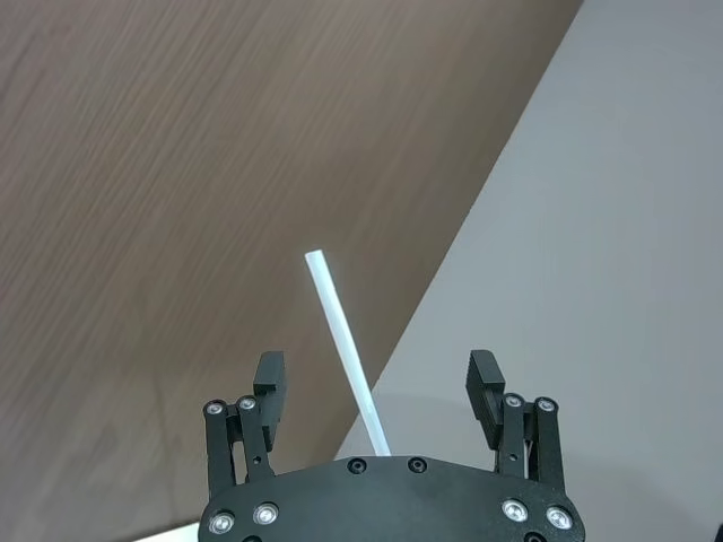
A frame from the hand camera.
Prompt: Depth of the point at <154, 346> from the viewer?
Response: 0.375 metres.

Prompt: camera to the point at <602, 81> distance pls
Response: 0.750 metres.

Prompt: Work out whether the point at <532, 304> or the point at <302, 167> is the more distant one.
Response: The point at <532, 304>.

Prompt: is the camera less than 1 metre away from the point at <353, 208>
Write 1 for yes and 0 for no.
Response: 1

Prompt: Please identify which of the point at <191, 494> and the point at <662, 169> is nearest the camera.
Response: The point at <191, 494>.

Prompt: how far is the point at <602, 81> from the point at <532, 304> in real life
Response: 0.401 metres.

